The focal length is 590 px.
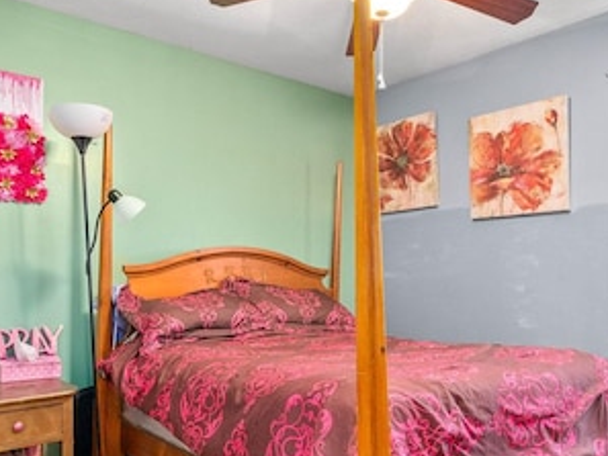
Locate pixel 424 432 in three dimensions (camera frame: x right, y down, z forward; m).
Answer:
(0.32, 0.54, 1.49)

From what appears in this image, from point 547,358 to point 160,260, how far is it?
2177 millimetres

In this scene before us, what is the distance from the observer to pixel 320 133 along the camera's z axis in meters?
4.29

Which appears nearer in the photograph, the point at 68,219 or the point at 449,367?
the point at 449,367

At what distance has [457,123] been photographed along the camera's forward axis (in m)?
3.82

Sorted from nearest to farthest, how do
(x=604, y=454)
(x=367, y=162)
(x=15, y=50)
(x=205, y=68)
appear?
(x=367, y=162) → (x=604, y=454) → (x=15, y=50) → (x=205, y=68)

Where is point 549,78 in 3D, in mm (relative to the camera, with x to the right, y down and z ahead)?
(1387, -829, 3316)

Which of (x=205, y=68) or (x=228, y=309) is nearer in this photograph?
(x=228, y=309)

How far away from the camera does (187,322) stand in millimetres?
2893

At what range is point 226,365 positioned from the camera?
217cm

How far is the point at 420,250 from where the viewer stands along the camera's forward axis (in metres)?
3.99

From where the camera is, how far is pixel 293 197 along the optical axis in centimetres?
409

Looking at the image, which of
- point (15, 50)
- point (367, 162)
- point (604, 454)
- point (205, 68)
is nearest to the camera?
point (367, 162)

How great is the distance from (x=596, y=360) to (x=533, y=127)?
160cm

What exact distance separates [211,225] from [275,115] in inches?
36.2

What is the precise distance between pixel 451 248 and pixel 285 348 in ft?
5.42

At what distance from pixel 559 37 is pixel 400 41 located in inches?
34.8

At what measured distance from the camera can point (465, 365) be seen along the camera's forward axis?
200 centimetres

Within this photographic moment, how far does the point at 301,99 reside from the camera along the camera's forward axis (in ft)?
13.8

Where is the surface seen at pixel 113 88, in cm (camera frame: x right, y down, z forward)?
(-104, -75, 333)

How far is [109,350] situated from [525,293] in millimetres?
2311

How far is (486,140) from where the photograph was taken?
142 inches

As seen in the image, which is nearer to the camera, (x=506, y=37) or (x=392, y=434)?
(x=392, y=434)
